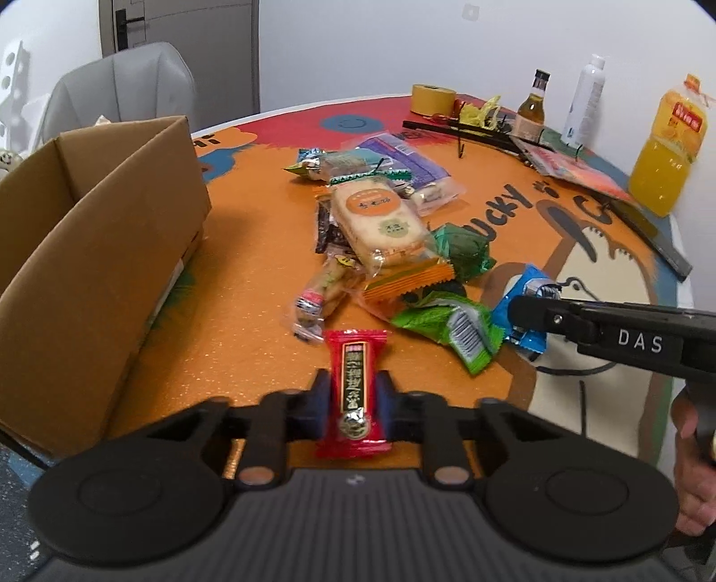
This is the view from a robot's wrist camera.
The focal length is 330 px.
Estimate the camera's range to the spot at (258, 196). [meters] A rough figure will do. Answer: 0.29 meters
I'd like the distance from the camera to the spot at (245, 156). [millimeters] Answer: 353 millimeters
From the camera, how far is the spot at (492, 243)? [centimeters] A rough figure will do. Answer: 27 centimeters
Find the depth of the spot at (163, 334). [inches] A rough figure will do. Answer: 7 inches
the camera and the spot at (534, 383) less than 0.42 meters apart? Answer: yep
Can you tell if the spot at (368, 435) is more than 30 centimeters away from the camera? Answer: nope
